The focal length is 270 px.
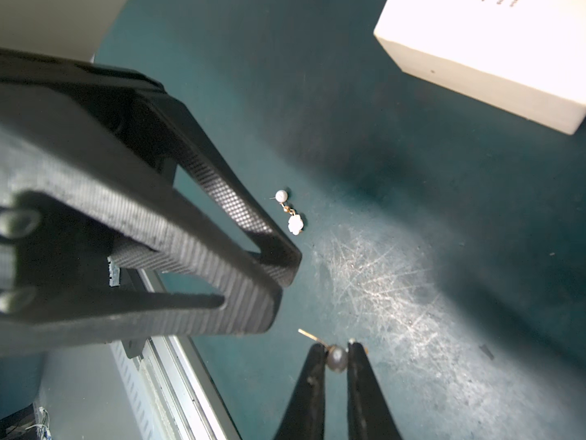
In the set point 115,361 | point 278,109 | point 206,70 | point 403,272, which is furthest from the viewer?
point 115,361

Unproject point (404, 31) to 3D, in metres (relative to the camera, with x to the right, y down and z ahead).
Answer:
(0.045, -0.070, 0.101)

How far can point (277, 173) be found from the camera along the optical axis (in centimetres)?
19.6

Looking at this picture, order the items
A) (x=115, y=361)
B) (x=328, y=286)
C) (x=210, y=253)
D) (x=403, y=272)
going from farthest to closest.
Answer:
1. (x=115, y=361)
2. (x=328, y=286)
3. (x=403, y=272)
4. (x=210, y=253)

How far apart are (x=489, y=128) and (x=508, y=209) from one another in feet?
0.113

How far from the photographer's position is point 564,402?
0.315 feet

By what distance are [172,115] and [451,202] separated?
0.122 meters

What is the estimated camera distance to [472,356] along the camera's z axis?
0.117 meters

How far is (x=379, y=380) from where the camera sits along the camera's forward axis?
0.481ft

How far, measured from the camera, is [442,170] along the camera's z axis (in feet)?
0.405

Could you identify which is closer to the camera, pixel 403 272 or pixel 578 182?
pixel 578 182

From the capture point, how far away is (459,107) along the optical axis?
0.386 ft

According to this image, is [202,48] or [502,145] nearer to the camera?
[502,145]

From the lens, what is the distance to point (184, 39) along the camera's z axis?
28.1cm

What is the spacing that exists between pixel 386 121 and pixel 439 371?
119 millimetres

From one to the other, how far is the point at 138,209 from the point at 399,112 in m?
0.125

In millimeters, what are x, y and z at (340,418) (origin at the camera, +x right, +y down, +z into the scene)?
(29, 108, 164)

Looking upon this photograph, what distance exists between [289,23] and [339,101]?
74 mm

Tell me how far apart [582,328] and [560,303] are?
10 millimetres

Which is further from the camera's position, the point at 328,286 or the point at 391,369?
the point at 328,286

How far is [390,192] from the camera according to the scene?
0.141 metres

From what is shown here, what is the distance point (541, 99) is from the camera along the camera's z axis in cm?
8.1

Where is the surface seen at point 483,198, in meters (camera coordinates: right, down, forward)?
(0.085, -0.009, 0.112)
